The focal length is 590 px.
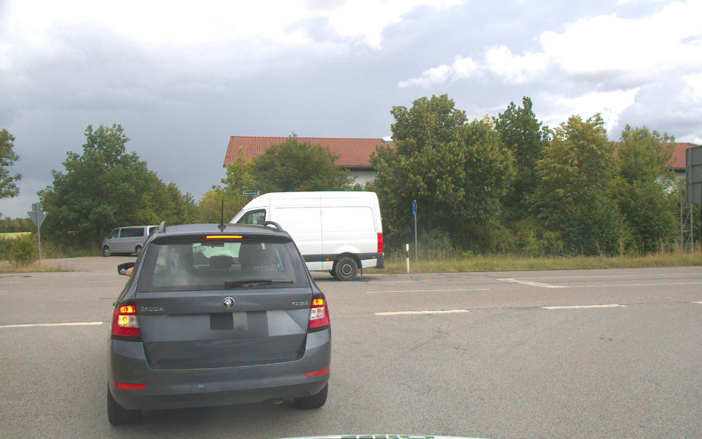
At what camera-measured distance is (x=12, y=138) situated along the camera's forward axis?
2932 centimetres

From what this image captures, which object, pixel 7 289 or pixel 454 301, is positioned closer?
pixel 454 301

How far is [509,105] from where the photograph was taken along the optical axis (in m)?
40.0

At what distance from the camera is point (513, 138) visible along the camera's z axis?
38237 millimetres

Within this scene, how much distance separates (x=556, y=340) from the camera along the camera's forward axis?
24.6 ft

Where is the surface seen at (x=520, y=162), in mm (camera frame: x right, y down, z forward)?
(10700, -3342, 38493)

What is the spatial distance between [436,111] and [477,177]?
4.01 m

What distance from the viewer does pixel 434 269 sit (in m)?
21.7

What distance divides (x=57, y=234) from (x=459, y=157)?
3193 cm

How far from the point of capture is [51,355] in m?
6.89

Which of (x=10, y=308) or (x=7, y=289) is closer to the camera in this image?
(x=10, y=308)

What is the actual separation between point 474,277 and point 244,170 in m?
25.3

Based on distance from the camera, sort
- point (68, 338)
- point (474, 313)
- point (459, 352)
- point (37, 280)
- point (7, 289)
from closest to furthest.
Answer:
point (459, 352), point (68, 338), point (474, 313), point (7, 289), point (37, 280)

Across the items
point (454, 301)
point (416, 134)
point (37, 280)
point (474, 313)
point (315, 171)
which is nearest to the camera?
point (474, 313)

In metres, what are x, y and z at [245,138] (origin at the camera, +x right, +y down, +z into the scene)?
(-10.88, -7.27, 57.82)

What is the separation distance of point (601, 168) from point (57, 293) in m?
28.4

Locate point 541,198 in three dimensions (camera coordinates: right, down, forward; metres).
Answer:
(11.50, -1.06, 36.70)

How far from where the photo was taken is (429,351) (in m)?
7.02

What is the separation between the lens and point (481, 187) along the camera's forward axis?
100.0 feet

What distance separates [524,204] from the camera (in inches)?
1449

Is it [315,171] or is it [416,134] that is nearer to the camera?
[416,134]

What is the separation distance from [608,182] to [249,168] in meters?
23.2

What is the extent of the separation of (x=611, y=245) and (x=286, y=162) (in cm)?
1902
